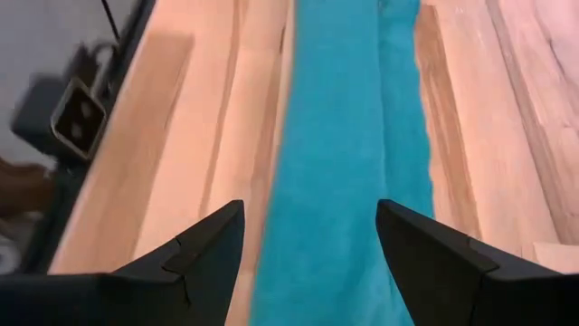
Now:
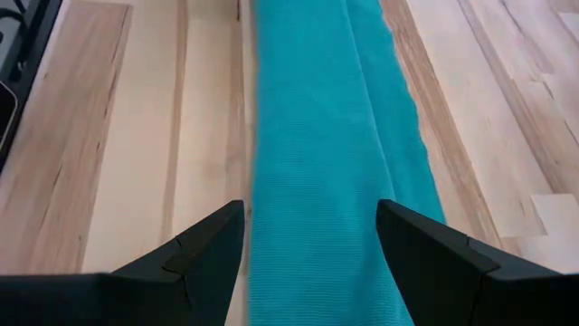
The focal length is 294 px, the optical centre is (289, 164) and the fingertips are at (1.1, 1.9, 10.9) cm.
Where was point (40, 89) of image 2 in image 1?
[121, 103]
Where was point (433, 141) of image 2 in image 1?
[442, 180]
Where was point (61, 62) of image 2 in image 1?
[137, 82]
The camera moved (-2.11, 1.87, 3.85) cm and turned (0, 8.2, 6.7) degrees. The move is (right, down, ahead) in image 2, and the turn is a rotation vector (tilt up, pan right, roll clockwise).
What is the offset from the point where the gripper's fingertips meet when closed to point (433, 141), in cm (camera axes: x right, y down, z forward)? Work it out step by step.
Same point in image 1: (442, 180)
Lens distortion: small
Without the rotation = (442, 180) rotated by (0, -8.2, -6.7) degrees = (393, 165)
Disparity in x = 393 − 433 = -40 px
Pixels from centre = 393 − 289 = 104 px
Depth = (focal length × move right − pixels from centre × move ahead) / disparity = (294 × (-2.11) − 104 × 3.85) / (-40) = (-620.34 − 400.4) / (-40) = -1020.74 / (-40) = 25.5 cm
Right of the camera = (x − centre x) × depth / focal length = (433 − 289) × 25.5 / 294 = 12.5 cm
Down from the camera = (y − centre y) × depth / focal length = (141 − 164) × 25.5 / 294 = -2.0 cm
From the fingertips = (right, down, depth) − fingertips = (12.5, -2.0, 25.5) − (1.1, 1.9, 10.9) = (11.4, -3.9, 14.6) cm
Between the fingers? no
